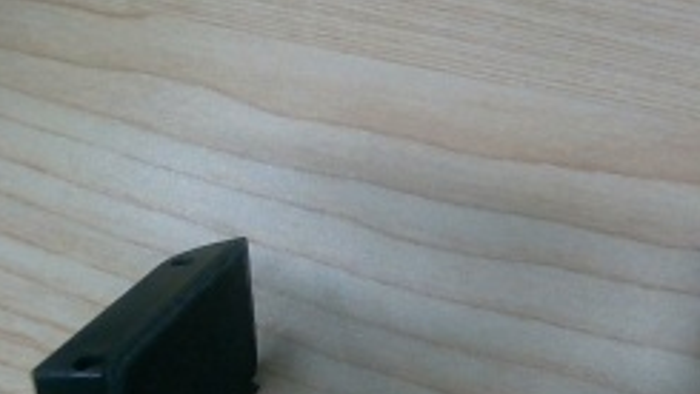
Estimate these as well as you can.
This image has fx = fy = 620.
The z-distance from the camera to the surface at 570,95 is 12.4cm.
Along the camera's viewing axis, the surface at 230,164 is 12.6cm out.
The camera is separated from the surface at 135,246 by 11.9cm.
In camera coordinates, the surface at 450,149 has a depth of 12.1cm.
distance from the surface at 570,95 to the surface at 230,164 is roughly 6.9cm
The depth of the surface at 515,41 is 13.4cm.
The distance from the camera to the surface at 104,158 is 13.1cm.
